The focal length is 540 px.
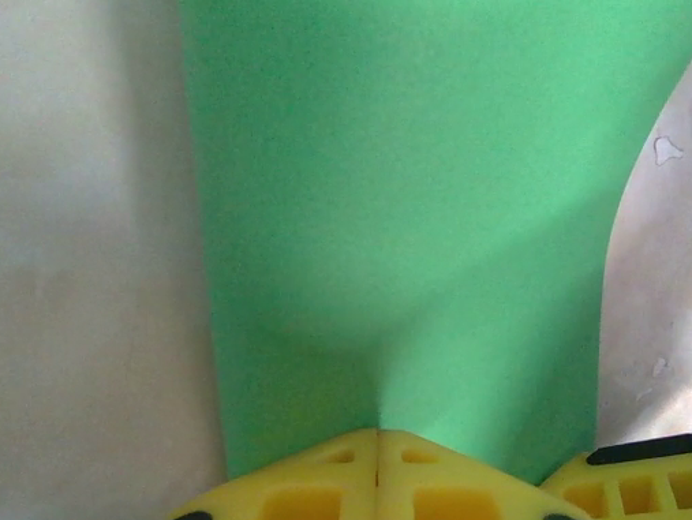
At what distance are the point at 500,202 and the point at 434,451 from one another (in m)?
0.044

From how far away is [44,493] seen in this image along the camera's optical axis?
6.4 cm

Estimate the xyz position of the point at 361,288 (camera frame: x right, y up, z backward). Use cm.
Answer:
(0.2, -0.4, -8.1)

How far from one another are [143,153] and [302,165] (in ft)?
0.063

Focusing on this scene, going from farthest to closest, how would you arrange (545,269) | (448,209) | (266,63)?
(545,269)
(448,209)
(266,63)

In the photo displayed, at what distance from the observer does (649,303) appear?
14.6 cm

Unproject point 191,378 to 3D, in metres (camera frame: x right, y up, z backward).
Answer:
(-0.020, -0.015, -0.071)

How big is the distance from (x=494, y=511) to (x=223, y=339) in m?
0.041

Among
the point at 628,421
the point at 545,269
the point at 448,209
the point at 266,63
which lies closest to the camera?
the point at 266,63

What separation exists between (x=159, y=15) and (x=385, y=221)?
4.0 cm

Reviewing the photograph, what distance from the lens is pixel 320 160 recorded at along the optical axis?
71mm

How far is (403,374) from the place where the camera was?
0.302 ft

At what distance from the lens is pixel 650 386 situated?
16.3 cm

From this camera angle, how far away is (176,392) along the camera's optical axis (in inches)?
2.76

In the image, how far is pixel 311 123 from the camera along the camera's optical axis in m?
0.069

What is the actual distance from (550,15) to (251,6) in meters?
0.056

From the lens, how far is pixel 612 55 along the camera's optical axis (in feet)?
0.340

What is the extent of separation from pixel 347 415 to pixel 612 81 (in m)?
0.084

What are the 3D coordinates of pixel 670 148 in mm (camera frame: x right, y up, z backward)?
(81, 28, -129)

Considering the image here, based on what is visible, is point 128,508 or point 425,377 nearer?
point 128,508

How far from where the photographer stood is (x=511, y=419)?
115 mm
